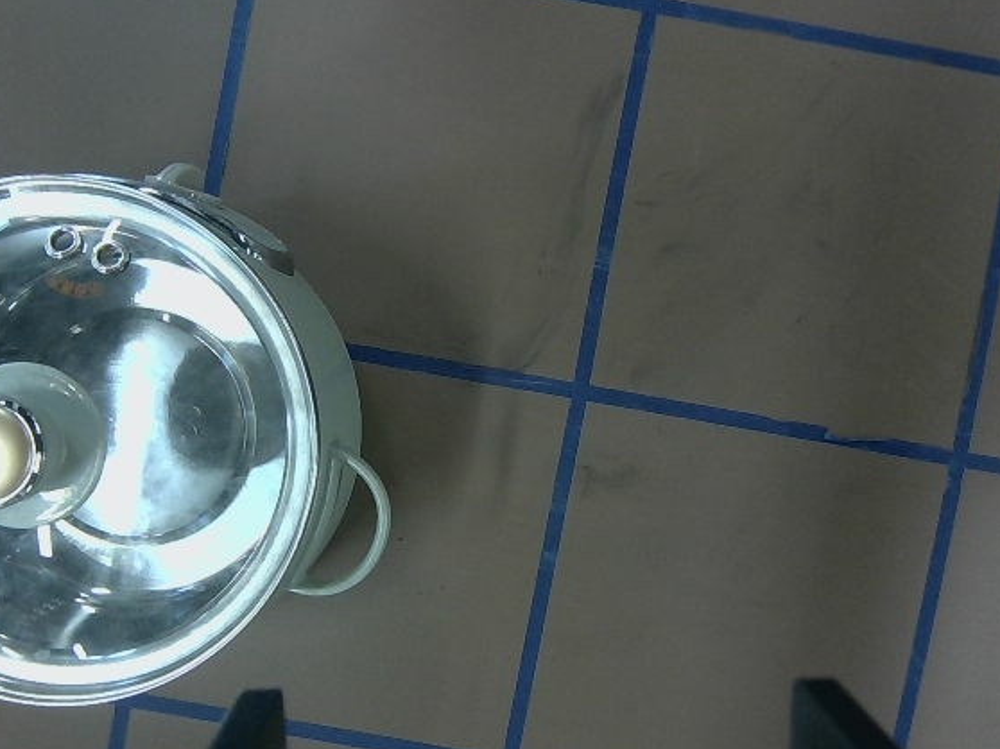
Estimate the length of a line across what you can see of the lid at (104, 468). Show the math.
Actual size ≈ 23.2 cm
Edge pixels: (104, 180), (104, 699)
Size in the image = 699 - 180 = 519 px
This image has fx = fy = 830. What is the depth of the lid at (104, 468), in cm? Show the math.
Depth = focal length · actual size / size in the image = 830 · 23.2 / 519 = 37.1 cm
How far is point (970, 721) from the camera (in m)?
0.511
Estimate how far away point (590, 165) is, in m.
0.500
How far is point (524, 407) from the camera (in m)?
0.505
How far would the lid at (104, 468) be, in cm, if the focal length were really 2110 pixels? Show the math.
Depth = focal length · actual size / size in the image = 2110 · 23.2 / 519 = 94.3 cm
